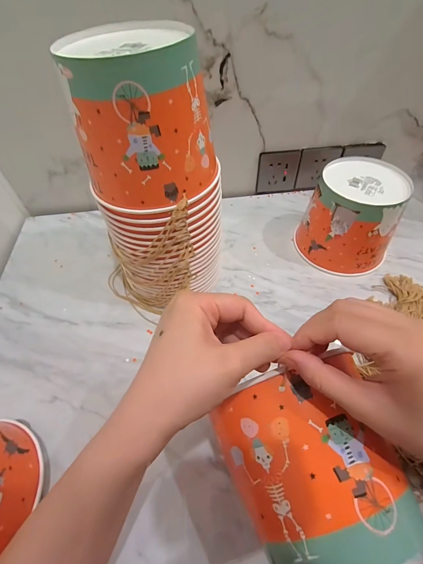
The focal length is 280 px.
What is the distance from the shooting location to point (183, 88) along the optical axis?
0.254 metres

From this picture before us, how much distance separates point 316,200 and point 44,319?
0.478m

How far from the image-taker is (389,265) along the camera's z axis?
0.502 meters

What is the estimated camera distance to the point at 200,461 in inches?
12.94

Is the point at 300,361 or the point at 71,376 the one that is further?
the point at 71,376

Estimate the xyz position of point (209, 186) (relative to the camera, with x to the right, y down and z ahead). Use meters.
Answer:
(-0.002, -0.113, 0.333)

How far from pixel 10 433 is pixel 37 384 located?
84mm

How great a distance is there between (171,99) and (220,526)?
423mm

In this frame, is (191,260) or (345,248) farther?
(345,248)

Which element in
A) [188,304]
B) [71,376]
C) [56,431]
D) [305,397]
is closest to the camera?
[188,304]

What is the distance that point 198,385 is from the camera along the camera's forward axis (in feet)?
0.545

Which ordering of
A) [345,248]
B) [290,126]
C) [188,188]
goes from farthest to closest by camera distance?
[290,126], [345,248], [188,188]

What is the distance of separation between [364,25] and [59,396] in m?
0.706

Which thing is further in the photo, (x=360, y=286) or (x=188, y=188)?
(x=360, y=286)

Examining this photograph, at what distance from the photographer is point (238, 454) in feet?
0.785

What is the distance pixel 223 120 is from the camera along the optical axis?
20.26 inches

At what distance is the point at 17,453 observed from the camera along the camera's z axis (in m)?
0.297

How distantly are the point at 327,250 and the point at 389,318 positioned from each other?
0.307 meters

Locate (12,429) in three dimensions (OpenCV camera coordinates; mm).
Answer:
(-225, 167, 320)

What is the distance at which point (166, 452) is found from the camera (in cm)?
33.2

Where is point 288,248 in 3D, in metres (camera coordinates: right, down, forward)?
(0.145, -0.063, 0.532)

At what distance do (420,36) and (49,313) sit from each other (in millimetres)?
742

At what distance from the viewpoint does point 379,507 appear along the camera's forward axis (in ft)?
0.638
